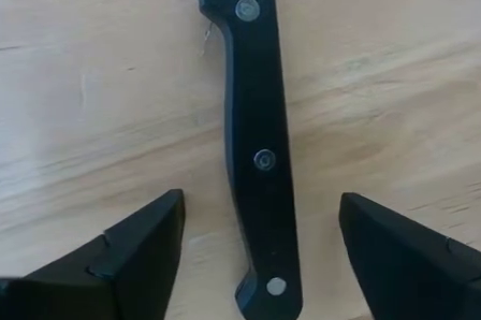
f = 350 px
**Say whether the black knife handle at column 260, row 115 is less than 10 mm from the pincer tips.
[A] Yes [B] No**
B

